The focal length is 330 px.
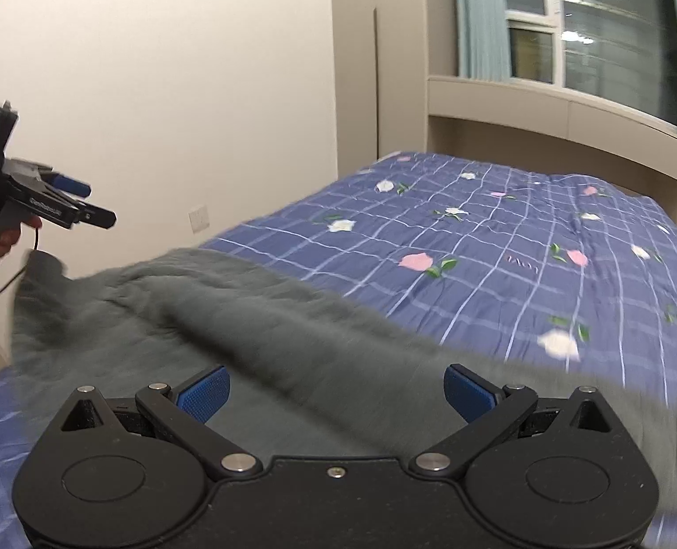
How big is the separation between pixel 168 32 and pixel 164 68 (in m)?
0.16

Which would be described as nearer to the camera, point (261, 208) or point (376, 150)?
point (261, 208)

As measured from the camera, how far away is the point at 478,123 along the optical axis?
1.50 meters

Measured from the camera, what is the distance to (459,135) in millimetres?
1613

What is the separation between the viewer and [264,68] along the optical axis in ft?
4.15

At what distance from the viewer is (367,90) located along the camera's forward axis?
62.19 inches

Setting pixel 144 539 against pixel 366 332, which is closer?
pixel 144 539

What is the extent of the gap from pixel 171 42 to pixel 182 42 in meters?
0.05

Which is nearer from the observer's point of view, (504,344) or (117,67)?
(504,344)

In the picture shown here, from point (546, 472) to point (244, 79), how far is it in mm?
1528

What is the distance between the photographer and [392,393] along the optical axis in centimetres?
21.0

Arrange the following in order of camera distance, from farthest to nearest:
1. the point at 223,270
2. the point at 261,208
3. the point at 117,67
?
1. the point at 261,208
2. the point at 117,67
3. the point at 223,270

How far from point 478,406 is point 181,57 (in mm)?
1368

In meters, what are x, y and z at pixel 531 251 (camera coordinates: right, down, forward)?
(0.315, -0.039, 0.476)

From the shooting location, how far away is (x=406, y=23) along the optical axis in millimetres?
1270

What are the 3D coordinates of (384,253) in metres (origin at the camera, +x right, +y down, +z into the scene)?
(0.066, -0.031, 0.472)

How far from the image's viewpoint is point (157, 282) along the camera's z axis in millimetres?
332

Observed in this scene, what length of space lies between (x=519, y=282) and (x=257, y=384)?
1.164 feet

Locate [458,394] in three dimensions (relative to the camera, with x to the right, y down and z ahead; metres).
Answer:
(0.046, 0.045, 0.114)

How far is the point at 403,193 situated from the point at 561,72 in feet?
5.85

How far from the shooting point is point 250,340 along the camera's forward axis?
0.810ft

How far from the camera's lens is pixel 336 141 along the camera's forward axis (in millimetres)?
1834

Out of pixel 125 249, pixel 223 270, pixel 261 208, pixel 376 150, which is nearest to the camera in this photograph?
pixel 223 270
